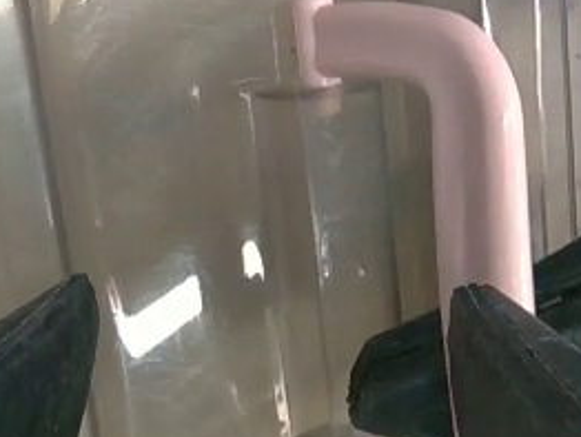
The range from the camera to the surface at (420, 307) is 0.207 m.
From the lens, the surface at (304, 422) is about 0.198 m away.
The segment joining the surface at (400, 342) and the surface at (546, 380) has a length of 0.083 m.
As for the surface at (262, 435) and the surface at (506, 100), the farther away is the surface at (262, 435).
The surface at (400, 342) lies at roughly 0.181 m from the camera.
